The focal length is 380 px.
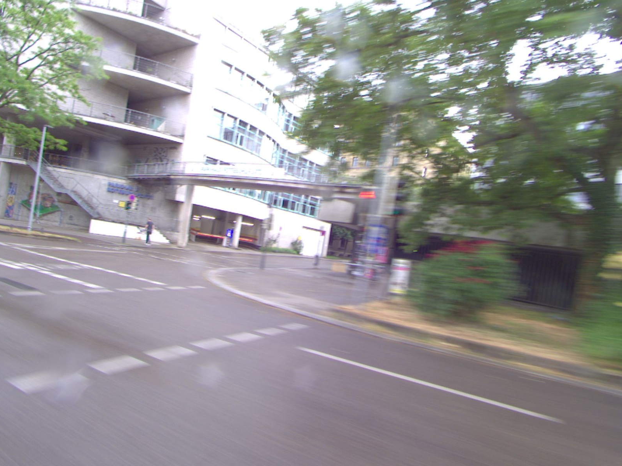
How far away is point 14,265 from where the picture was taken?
10022 millimetres

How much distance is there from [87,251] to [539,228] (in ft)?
67.3

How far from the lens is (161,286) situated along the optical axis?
9741 millimetres

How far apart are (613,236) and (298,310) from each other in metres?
9.20

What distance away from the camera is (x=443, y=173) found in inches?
619

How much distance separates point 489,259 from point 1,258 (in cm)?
1333

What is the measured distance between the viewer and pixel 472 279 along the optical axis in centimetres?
810

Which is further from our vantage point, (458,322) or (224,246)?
(224,246)

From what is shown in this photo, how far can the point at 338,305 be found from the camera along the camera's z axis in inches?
405

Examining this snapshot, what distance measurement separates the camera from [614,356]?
6149mm

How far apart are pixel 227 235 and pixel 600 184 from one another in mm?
38041

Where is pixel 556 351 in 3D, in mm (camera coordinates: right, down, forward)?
(4424, 2072, 7116)

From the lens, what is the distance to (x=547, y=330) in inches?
383

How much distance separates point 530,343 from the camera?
25.0 feet

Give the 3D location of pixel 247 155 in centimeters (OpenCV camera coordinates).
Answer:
(-633, -727, 3749)

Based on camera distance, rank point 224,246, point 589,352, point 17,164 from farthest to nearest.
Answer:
1. point 224,246
2. point 17,164
3. point 589,352

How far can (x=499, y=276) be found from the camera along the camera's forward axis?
8097 mm

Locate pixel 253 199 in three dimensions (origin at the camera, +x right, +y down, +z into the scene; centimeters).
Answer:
(-592, -334, 3923)

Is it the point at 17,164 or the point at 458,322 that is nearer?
the point at 458,322

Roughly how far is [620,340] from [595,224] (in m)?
6.41

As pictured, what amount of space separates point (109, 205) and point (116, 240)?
24.1ft

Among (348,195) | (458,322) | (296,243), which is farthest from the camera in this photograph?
(296,243)
